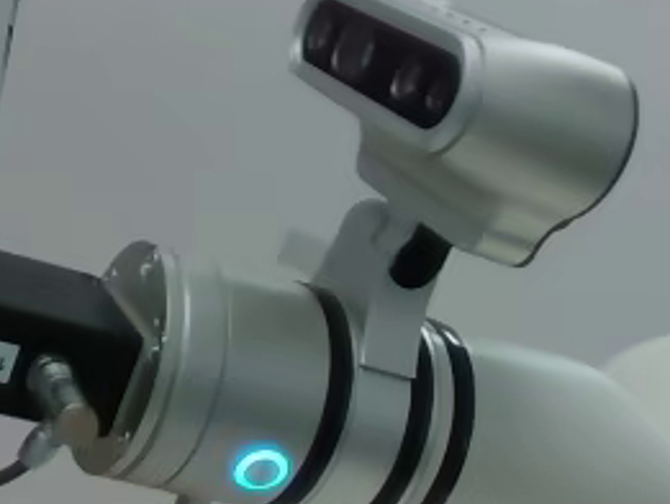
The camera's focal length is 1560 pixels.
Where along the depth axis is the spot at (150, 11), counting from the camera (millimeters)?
875 mm from the camera.
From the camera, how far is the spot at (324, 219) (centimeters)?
84.5 cm from the camera.
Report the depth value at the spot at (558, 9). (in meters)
Estimated at 0.836 m.
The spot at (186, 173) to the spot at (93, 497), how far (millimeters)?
About 187 mm apart.
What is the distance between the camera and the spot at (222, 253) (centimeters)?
85.3 cm, roughly.
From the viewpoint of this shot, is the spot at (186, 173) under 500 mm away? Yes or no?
no
